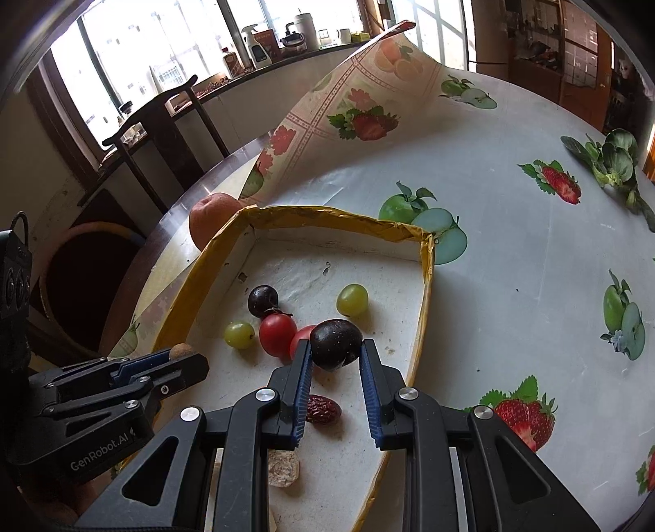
- Give me the depth of point <179, 298>. [inches] No need to be exact. Leave out the unit.
= 7
- How far back from the lens is point <146, 359>? [inches] No need to be exact. Leave out the unit.
= 5
- How long would a straight line from point <421, 89> to point <369, 264> be? [inches] No need to be exact. Leave out the unit.
= 12
